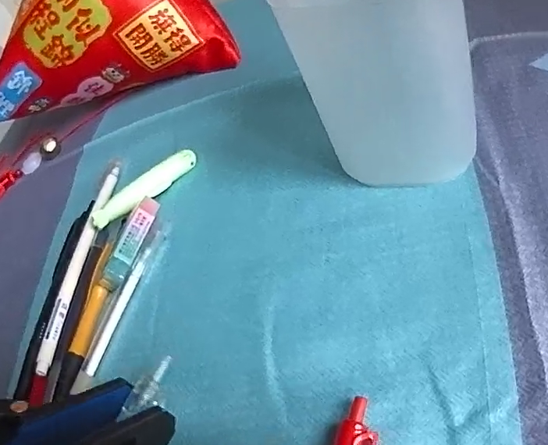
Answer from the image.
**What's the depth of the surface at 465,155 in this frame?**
19.7 centimeters

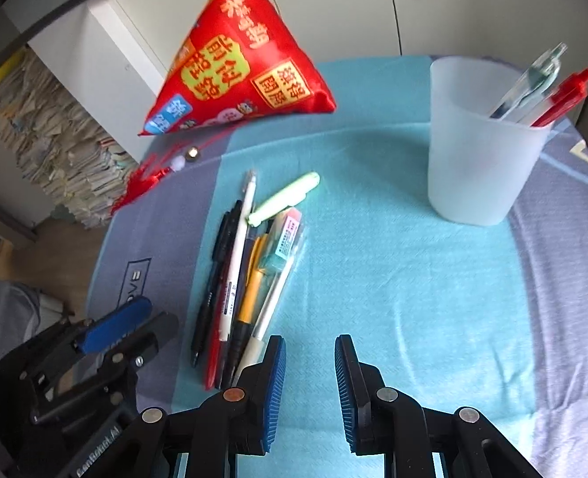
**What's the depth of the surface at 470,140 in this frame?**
10.6 centimeters

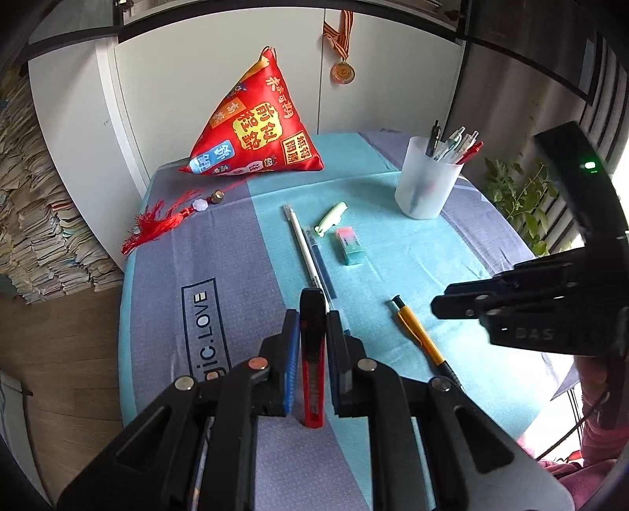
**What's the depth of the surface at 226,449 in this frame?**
4.2 centimeters

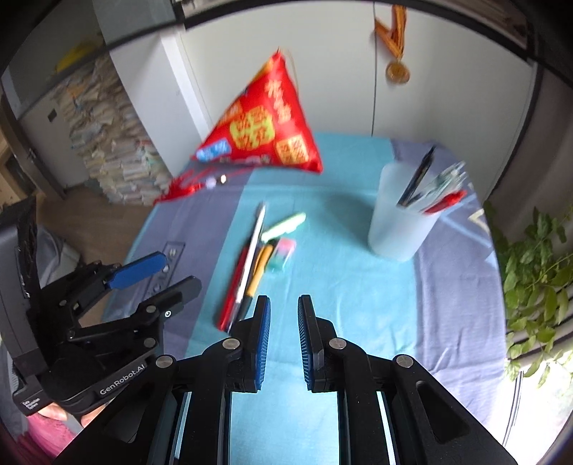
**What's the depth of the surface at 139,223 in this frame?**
115.8 centimeters

